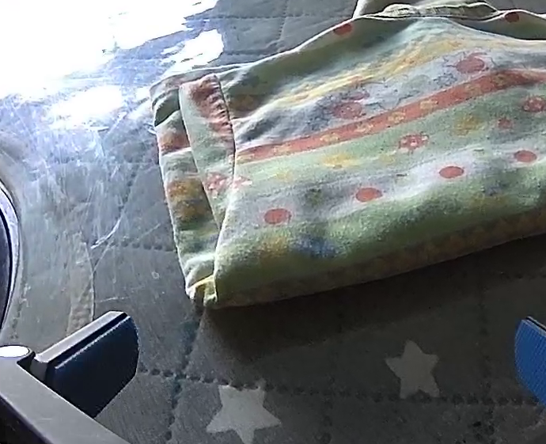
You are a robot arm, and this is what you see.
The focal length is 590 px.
- depth of the spot at column 343, row 118: 10.2 inches
- distance from camera to the spot at column 195, row 84: 11.5 inches
- estimated depth of the spot at column 314, row 333: 8.1 inches
- d(the spot at column 339, row 304, the spot at column 208, row 322): 1.9 inches
- the spot at column 301, row 378–the spot at column 334, row 270 distance: 1.5 inches
